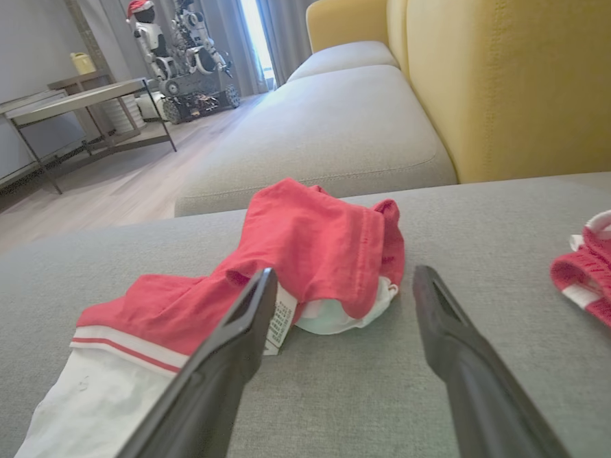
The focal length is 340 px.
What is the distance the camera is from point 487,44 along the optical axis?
1.492ft

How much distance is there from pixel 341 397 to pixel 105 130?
330.3 cm

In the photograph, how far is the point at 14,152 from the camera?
2.292 meters

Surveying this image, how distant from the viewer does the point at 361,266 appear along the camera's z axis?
0.217 m

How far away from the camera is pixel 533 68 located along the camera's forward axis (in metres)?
0.432

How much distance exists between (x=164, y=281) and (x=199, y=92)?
11.442ft

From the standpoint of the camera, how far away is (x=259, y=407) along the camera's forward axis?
8.27 inches

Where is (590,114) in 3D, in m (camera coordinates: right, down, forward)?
(0.405, -0.164, 0.443)

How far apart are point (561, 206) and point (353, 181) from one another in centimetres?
34.8

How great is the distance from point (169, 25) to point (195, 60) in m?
0.610

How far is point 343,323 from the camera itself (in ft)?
0.747

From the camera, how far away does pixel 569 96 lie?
437mm

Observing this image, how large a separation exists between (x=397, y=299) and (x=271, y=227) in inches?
4.35

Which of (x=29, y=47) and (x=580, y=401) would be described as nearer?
(x=580, y=401)

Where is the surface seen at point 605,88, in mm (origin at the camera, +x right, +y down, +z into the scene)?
(409, -194, 422)

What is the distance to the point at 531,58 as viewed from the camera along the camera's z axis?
0.428m

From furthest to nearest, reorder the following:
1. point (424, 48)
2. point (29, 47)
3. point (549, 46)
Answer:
point (29, 47) → point (424, 48) → point (549, 46)

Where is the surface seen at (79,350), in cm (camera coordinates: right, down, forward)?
(-19.1, 10.3, 29.4)

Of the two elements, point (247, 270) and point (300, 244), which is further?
point (300, 244)

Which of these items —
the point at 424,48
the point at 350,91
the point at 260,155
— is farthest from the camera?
the point at 350,91

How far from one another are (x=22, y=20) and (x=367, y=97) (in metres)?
3.205

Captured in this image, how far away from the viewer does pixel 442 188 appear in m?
0.415
